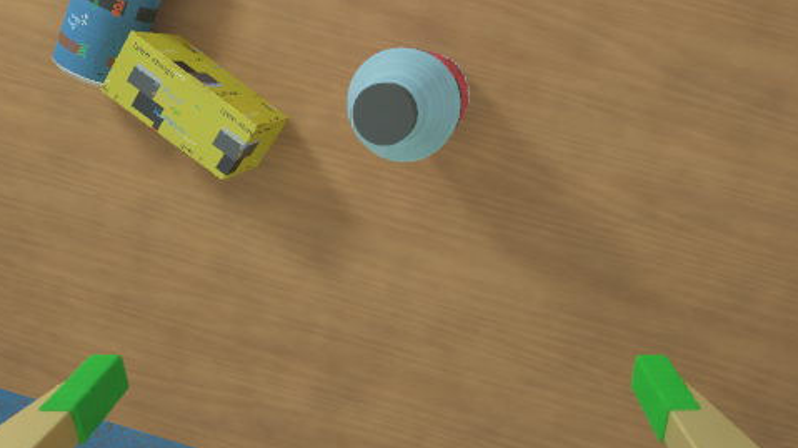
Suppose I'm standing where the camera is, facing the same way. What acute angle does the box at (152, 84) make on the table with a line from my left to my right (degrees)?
36 deg

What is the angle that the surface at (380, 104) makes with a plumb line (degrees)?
90 deg

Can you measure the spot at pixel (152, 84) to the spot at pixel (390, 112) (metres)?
0.23 meters

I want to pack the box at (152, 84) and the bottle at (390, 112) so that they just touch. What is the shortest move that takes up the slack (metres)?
0.09 meters

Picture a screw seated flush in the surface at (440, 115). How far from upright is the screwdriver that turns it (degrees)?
60 deg

